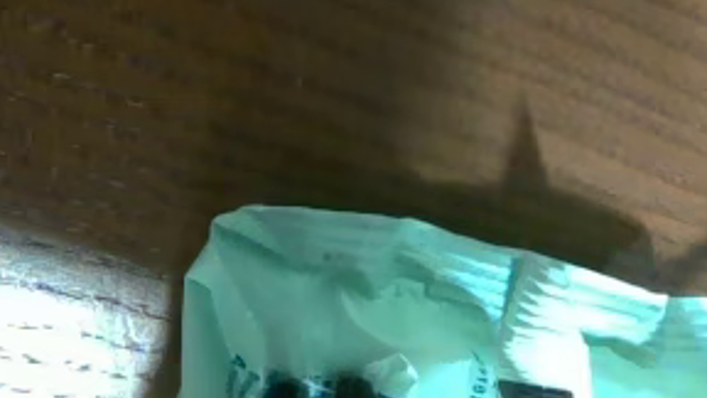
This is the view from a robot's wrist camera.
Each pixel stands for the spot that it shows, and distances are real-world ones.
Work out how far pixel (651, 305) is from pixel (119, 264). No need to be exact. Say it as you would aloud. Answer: eight centimetres
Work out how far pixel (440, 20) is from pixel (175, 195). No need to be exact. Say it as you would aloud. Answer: four centimetres
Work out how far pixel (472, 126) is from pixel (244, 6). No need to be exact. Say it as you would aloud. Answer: three centimetres
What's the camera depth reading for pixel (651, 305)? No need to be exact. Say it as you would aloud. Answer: twelve centimetres
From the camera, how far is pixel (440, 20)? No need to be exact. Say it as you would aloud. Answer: nine centimetres
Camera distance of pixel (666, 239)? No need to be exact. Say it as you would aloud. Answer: twelve centimetres
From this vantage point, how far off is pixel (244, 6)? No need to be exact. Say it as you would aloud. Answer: eight centimetres
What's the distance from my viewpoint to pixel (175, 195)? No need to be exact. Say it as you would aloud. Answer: nine centimetres
